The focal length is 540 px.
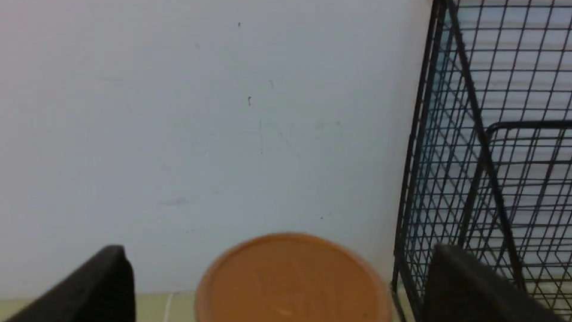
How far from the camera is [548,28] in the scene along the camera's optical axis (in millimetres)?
324

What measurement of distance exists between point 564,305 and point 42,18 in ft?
1.378

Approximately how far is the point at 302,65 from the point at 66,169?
0.170m

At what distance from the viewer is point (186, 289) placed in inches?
16.51

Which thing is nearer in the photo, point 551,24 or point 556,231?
point 551,24

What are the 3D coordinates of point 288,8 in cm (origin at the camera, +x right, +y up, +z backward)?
(0.1, 8.7, -30.6)

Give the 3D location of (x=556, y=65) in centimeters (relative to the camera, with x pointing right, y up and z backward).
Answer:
(16.6, 5.9, -33.9)

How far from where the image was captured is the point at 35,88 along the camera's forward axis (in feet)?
1.056

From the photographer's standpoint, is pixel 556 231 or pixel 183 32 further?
pixel 556 231

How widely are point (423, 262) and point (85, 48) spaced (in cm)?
25.9

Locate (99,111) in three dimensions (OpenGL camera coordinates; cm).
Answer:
(-11.6, 3.1, -33.3)

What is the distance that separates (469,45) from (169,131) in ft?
0.630

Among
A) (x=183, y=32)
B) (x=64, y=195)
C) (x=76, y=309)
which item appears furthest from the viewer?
(x=64, y=195)

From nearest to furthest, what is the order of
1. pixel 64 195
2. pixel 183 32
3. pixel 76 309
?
pixel 76 309 < pixel 183 32 < pixel 64 195

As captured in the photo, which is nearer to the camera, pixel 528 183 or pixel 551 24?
pixel 551 24

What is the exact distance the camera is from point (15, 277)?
1.315 ft

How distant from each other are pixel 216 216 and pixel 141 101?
0.328 ft

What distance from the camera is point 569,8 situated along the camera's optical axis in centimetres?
31.8

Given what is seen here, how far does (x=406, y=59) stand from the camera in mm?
327

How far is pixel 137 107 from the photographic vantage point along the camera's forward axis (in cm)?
33.3

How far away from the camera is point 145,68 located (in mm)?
320

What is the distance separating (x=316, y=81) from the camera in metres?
0.331
